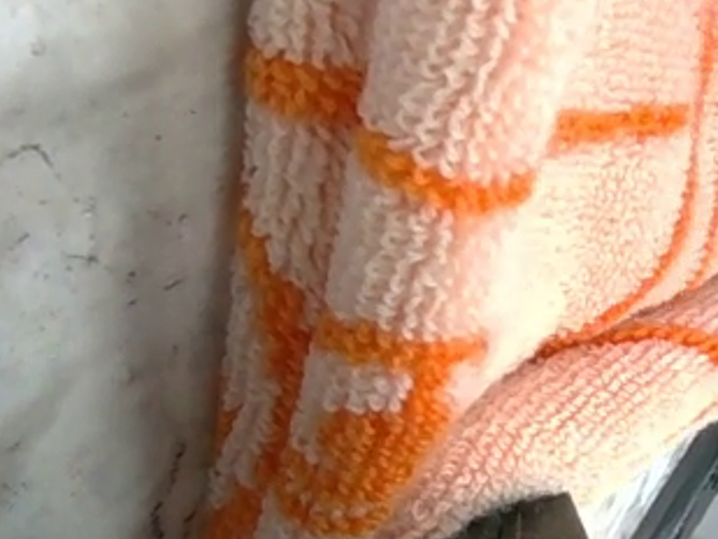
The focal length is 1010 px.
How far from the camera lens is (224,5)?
8.6 centimetres

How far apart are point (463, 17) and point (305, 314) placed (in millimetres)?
31

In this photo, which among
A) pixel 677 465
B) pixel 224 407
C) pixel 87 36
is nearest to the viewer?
pixel 87 36

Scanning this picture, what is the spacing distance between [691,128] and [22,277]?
0.276 ft

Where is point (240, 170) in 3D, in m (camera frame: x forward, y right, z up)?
(0.095, -0.010, 0.009)

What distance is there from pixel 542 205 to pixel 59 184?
52 mm

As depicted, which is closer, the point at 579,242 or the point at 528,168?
the point at 528,168

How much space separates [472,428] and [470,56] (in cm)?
5.0

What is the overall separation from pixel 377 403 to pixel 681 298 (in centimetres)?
7.2

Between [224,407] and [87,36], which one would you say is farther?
[224,407]

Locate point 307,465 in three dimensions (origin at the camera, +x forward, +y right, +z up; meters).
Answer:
(0.098, -0.005, -0.019)

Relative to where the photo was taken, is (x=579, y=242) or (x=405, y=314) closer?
(x=405, y=314)

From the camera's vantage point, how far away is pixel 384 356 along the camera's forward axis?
0.297ft

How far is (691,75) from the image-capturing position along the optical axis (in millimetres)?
123

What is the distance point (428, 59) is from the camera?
0.262ft

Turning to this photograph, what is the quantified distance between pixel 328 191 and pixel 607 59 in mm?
38

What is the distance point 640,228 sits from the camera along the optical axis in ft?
0.417

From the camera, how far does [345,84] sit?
8.5 centimetres

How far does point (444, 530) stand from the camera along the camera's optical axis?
4.41 inches

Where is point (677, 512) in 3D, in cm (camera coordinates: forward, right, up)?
(42.8, 14.2, -10.8)

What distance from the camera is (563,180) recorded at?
0.366 ft

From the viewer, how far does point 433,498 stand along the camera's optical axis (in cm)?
11.0

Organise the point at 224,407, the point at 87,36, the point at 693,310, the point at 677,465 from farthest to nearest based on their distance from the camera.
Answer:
the point at 677,465 → the point at 693,310 → the point at 224,407 → the point at 87,36
